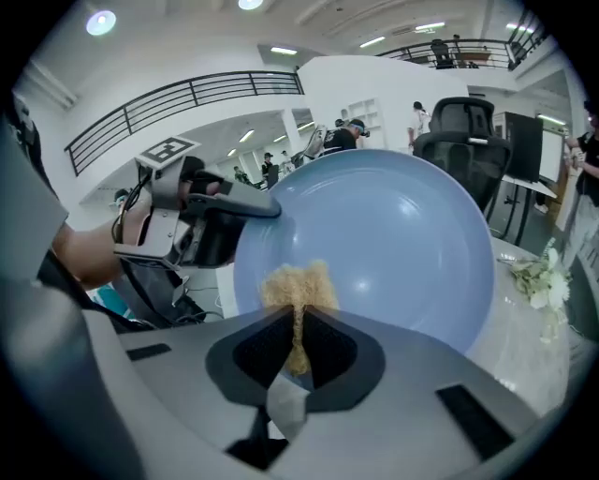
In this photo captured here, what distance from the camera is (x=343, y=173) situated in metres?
0.187

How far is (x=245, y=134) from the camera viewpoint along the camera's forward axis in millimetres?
3679

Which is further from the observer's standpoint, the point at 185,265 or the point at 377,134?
the point at 377,134

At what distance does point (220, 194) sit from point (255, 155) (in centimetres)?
606.2

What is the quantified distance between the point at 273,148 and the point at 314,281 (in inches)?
229.92

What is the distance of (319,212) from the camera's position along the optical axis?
181mm

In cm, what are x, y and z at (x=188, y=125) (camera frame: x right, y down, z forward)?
(-218.6, -214.8, 186.8)

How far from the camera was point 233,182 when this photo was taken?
141 millimetres

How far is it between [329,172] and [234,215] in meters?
0.143

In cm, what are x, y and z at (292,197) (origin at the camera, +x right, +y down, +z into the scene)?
(-1.1, -5.3, 19.2)

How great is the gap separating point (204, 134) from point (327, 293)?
164.62 inches

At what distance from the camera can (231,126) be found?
9.179 feet

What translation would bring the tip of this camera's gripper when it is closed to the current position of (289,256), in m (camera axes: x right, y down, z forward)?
(-0.006, -0.028, 0.060)

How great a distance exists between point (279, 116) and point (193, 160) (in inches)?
177.01

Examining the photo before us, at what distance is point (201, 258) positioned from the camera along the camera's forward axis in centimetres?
13.9

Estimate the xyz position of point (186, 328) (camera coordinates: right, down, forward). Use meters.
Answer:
(-0.061, 0.050, 0.054)

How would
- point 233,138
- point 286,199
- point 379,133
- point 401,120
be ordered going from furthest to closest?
point 233,138 → point 379,133 → point 401,120 → point 286,199

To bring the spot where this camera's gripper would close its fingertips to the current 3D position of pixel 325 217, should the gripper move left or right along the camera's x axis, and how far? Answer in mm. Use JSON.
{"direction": "right", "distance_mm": 39}

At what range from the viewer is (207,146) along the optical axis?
3362 mm

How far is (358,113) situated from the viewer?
2.403m

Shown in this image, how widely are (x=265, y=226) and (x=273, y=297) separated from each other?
0.091 m

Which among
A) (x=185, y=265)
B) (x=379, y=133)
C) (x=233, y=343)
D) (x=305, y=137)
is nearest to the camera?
(x=233, y=343)

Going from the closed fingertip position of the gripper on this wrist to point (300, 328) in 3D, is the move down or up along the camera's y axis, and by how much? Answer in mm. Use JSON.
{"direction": "down", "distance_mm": 23}

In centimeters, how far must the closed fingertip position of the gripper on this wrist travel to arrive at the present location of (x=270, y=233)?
9.1

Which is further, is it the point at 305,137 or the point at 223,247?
the point at 305,137

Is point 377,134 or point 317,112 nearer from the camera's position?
point 377,134

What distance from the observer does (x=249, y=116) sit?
2632 millimetres
